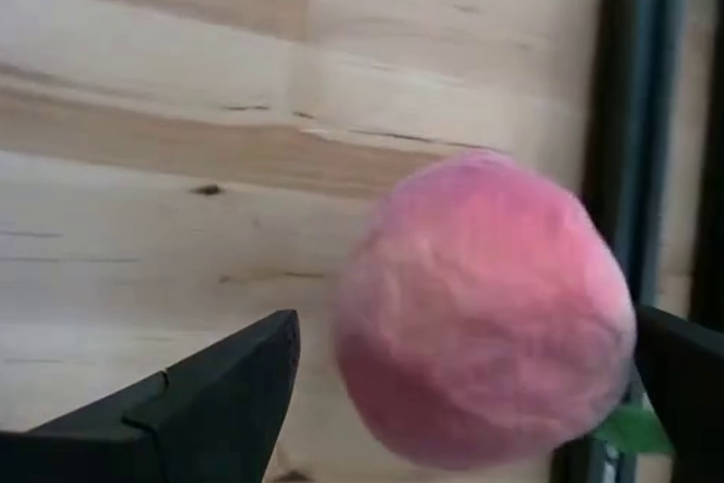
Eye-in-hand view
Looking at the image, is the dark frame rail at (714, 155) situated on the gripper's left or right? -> Right
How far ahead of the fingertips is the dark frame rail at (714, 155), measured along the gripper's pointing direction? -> About 9.3cm
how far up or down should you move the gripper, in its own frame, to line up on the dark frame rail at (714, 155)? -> 2.3cm up
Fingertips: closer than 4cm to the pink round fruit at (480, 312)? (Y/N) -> Y
